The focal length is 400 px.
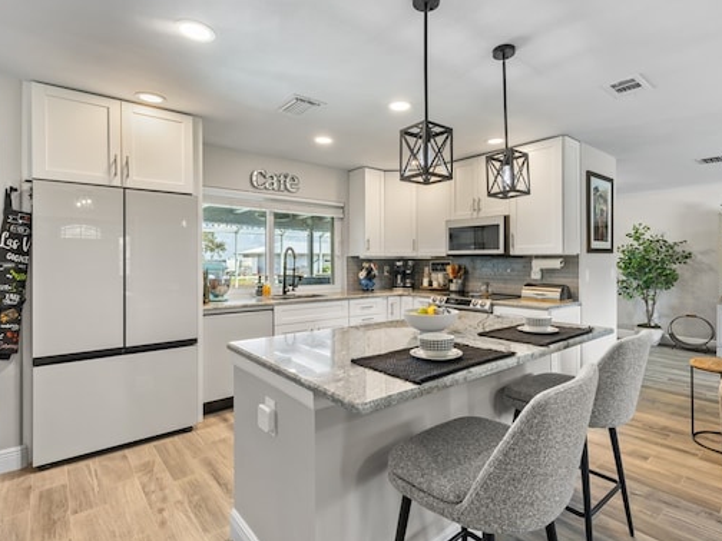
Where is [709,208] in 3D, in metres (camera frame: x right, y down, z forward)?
(5.10, -0.91, 5.45)

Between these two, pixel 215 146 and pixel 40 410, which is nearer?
pixel 40 410

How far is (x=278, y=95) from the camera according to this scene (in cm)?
282

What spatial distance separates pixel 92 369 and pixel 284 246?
2243 mm

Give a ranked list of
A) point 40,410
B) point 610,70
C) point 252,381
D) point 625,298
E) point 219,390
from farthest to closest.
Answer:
1. point 625,298
2. point 219,390
3. point 40,410
4. point 610,70
5. point 252,381

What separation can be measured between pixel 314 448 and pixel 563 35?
2.20m

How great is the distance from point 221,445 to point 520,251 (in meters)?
3.00

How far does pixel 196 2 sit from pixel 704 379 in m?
5.34

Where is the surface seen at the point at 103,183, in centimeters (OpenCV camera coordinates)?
(-171, -58, 289)

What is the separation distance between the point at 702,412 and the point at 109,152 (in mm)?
4973

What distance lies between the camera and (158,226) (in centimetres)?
305

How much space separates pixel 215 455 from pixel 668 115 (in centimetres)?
415

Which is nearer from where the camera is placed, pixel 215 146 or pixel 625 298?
pixel 215 146

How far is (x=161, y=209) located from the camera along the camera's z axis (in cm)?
306

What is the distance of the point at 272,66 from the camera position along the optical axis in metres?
2.41

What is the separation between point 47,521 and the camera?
2.16 m

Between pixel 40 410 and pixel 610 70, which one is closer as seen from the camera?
pixel 610 70

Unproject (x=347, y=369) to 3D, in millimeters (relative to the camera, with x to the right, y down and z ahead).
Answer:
(-41, 349, 1428)

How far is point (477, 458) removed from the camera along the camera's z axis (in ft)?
4.26

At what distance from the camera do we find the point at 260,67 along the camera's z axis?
2.43 meters

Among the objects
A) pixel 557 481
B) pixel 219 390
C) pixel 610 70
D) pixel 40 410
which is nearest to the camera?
pixel 557 481

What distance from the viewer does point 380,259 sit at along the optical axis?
17.5ft

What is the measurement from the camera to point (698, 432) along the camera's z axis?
9.04 feet
